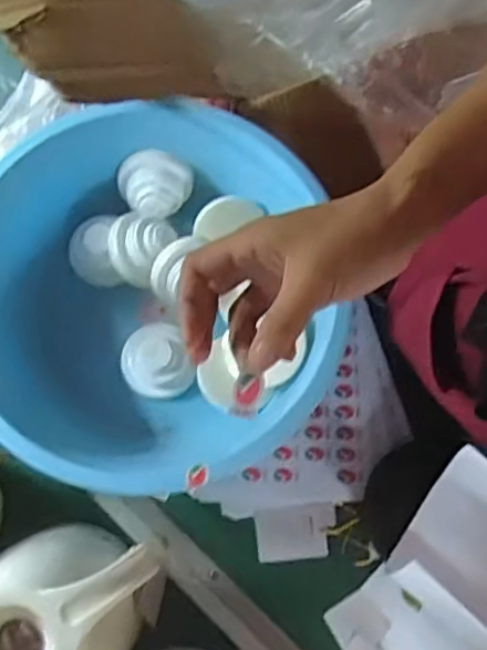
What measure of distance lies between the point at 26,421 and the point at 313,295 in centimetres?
34.1

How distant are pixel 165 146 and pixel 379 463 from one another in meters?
0.404

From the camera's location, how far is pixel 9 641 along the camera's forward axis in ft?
1.875

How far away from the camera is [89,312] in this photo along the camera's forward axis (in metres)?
0.713

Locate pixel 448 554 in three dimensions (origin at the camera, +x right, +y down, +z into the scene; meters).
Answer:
(0.197, 0.220, 0.637)

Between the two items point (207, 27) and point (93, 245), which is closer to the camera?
point (93, 245)

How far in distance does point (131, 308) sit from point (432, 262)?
13.62 inches

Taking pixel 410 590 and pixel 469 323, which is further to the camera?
pixel 410 590

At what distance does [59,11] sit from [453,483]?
0.608 meters

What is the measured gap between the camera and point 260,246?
0.360m

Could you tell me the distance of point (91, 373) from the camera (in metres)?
0.679

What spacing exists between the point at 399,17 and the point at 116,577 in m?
0.658

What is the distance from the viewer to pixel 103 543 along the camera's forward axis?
0.642 m

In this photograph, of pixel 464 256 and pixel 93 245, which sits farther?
pixel 93 245

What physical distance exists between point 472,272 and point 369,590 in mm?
345

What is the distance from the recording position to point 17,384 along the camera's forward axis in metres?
0.594

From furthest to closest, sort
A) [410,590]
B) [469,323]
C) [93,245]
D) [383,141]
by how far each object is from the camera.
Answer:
[383,141] → [93,245] → [410,590] → [469,323]

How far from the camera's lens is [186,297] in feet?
1.224

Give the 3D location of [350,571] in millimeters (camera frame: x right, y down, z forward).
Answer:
(108, 249, 667)

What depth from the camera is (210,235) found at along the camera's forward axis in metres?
0.677

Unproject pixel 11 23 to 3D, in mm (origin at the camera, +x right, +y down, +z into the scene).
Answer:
(-222, -288, 605)

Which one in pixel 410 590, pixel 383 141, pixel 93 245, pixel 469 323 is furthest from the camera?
pixel 383 141

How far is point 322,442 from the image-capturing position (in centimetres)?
70.0
